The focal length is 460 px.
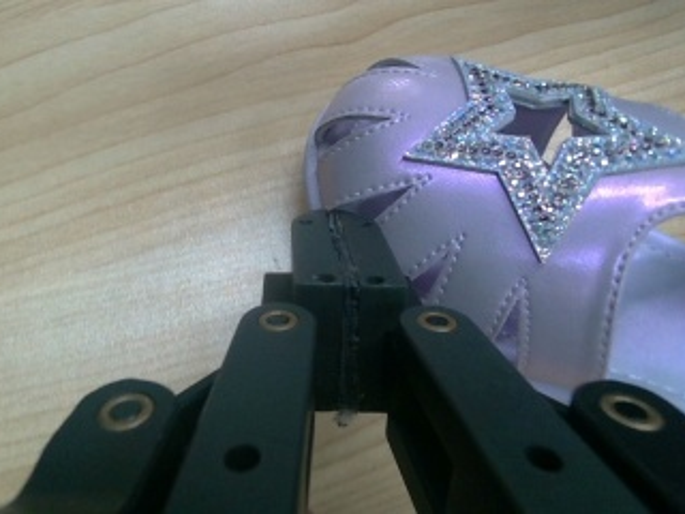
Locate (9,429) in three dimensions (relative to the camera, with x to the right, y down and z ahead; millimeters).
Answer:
(-75, 39, 98)

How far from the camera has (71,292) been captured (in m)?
0.110

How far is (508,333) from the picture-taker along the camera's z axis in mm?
92

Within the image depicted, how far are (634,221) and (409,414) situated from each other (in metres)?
0.069

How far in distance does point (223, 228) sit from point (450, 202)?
0.199 feet

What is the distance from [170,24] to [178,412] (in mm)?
130

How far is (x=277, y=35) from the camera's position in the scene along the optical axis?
14.9cm

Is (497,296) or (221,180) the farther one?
(221,180)

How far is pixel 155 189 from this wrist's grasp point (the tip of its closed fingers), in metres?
0.058

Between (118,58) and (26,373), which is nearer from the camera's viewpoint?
(26,373)

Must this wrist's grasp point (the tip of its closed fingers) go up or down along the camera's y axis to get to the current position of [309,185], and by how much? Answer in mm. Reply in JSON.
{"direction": "up", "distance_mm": 26}

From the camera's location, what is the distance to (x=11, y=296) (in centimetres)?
10.7

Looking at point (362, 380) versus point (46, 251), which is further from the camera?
point (46, 251)

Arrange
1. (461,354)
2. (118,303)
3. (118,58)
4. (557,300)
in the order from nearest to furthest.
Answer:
(461,354) < (557,300) < (118,303) < (118,58)

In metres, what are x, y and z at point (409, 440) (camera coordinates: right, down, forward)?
(0.011, 0.030, 0.076)

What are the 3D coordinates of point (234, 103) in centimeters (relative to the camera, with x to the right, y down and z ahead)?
(-3.3, -4.6, 13.7)

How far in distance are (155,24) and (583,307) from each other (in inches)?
5.61

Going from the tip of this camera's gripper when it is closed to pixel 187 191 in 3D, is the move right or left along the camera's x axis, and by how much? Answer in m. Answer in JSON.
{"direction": "left", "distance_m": 0.043}

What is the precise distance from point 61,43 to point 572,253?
150 millimetres

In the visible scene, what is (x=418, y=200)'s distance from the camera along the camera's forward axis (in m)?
0.097

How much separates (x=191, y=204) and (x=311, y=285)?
0.194 ft

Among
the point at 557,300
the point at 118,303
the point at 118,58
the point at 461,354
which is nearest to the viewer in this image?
the point at 461,354

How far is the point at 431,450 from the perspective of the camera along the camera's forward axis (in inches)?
2.80

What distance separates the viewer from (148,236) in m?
0.118

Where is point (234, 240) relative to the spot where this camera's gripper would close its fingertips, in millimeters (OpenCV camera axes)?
(-29, -11, 10)

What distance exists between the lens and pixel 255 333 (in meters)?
0.072

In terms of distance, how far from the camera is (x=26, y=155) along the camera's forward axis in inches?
4.69
